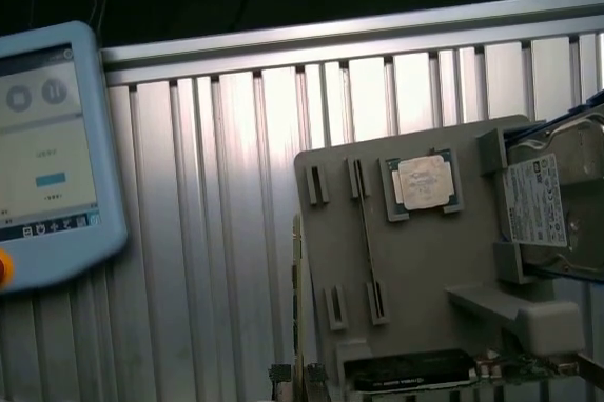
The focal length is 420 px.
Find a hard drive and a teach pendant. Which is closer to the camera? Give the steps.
Hard drive: pixel (559, 204), depth ~ 26.7 cm
Teach pendant: pixel (10, 168), depth ~ 37.4 cm
Compare the depths: 26.7 < 37.4
Answer: hard drive
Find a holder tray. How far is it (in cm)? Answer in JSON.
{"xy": [412, 296], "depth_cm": 36.7}
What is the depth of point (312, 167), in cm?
35.0
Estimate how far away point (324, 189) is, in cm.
35.1
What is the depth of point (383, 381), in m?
0.304
